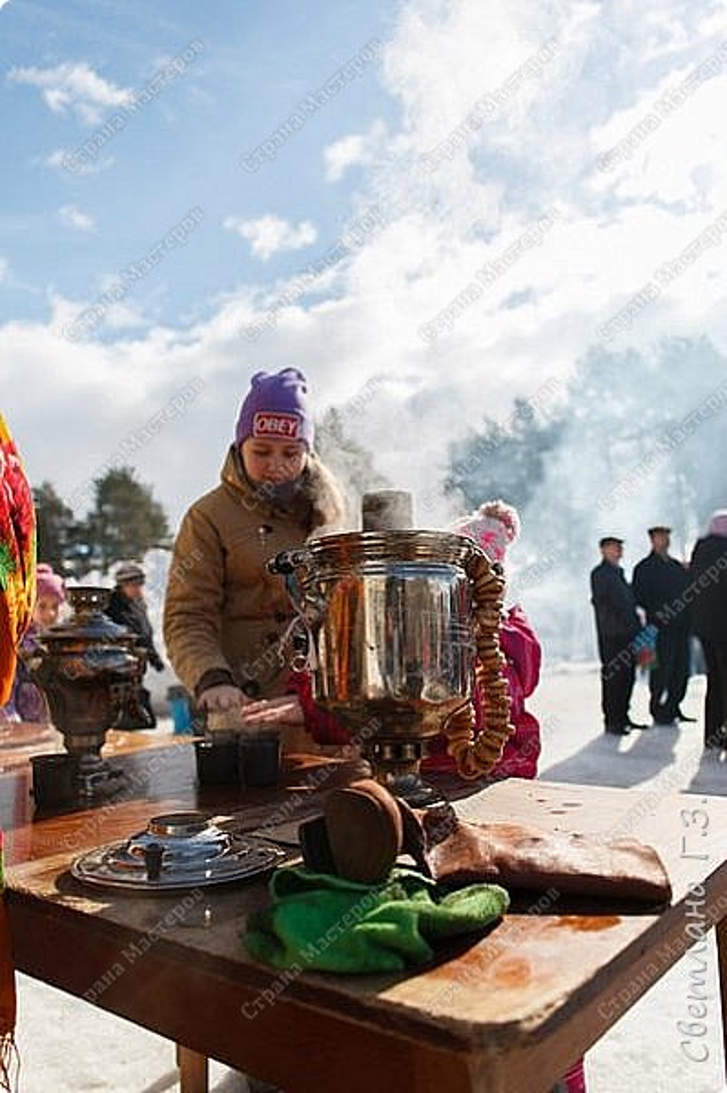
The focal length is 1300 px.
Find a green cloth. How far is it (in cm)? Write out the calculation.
Location: (365, 920)
Edge pixels: (248, 929), (505, 909)
Size in pixels = √((505 − 248)² + (929 − 909)²) = 258 px
Physical size ≈ 28.4 cm
Depth = focal length × physical size ÷ size in pixels = 1300 × 28.4 ÷ 258 = 143.1 cm
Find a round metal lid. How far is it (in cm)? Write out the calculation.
Location: (175, 857)
Edge pixels: (71, 866), (283, 851)
Size in pixels = √((283 − 71)² + (866 − 851)²) = 213 px
Physical size ≈ 27.5 cm
Depth = focal length × physical size ÷ size in pixels = 1300 × 27.5 ÷ 213 = 167.8 cm
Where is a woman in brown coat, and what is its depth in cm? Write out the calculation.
Location: (237, 554)
Edge pixels: (215, 711), (288, 368)
Size in pixels = √((288 − 215)² + (711 − 368)²) = 351 px
Physical size ≈ 79.2 cm
Depth = focal length × physical size ÷ size in pixels = 1300 × 79.2 ÷ 351 = 293.3 cm
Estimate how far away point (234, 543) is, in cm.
292.7
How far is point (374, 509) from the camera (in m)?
1.964
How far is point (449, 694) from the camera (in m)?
1.792
